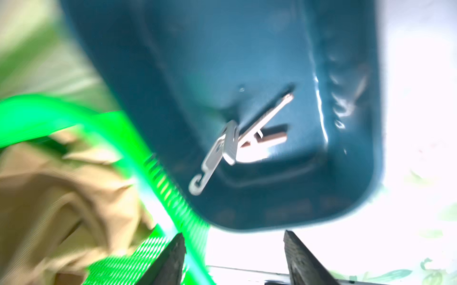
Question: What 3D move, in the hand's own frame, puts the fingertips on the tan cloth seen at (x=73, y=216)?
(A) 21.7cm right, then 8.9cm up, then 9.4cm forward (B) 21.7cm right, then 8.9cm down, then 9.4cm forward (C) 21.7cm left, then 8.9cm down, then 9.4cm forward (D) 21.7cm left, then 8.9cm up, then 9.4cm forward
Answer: C

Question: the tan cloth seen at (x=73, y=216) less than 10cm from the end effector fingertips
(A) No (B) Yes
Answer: A

